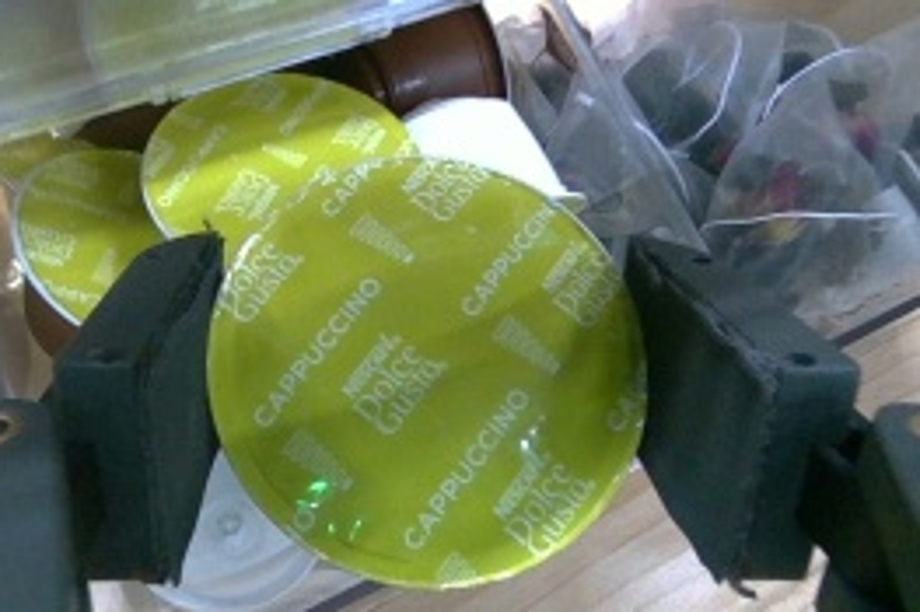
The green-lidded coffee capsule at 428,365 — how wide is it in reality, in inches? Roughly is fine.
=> Around 2 inches
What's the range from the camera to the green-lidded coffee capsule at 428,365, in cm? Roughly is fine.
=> Around 8 centimetres
